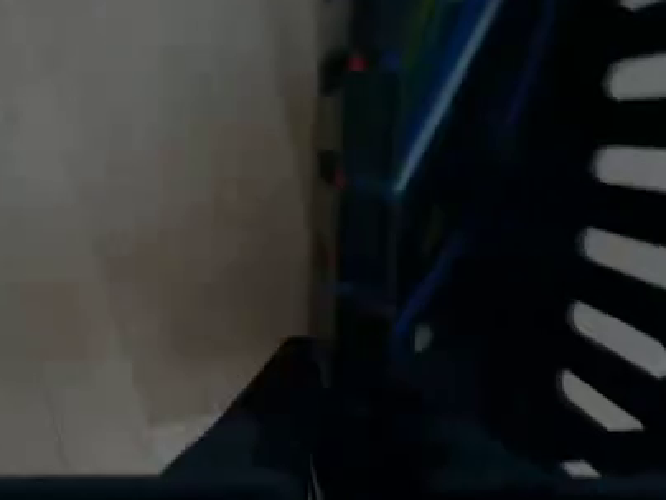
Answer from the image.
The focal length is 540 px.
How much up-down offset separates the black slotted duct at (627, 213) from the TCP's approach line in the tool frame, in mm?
up: 29
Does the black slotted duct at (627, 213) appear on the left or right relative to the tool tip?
right
